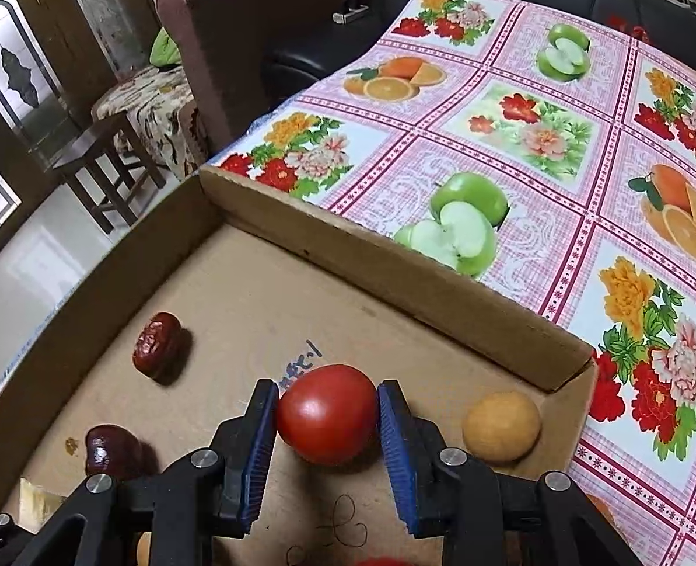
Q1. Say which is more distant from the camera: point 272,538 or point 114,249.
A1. Point 114,249.

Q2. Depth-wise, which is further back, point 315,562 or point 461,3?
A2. Point 461,3.

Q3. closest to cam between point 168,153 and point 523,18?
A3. Point 523,18.

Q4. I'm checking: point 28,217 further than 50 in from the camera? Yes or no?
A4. Yes.

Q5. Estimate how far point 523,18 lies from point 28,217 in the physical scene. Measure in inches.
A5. 123.6 in.

